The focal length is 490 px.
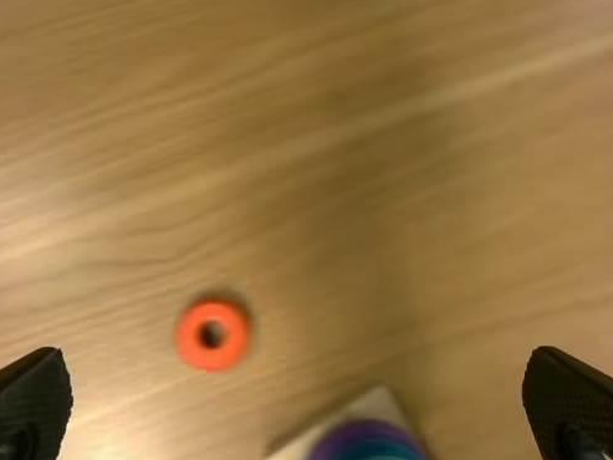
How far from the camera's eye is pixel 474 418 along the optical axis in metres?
0.32

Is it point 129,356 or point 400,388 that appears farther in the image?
point 400,388

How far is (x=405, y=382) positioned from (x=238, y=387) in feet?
0.35

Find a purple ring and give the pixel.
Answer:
(354, 429)

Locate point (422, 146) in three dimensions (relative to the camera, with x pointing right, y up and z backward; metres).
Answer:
(0.081, 0.059, -0.342)

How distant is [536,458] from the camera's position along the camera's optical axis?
326 millimetres

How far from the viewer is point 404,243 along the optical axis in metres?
0.33

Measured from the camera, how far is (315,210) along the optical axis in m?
0.32

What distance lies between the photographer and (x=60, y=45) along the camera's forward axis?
310 mm

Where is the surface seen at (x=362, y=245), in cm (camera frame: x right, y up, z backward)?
(3.7, -1.0, -32.6)

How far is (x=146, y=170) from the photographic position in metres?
0.31

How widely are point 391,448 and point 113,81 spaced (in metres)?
0.28

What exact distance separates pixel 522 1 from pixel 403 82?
12.3 centimetres

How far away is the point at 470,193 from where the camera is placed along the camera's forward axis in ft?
1.13

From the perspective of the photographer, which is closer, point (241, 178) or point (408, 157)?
point (241, 178)

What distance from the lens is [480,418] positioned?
32.4 centimetres

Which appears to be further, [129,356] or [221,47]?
[221,47]

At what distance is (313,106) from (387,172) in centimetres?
6.8
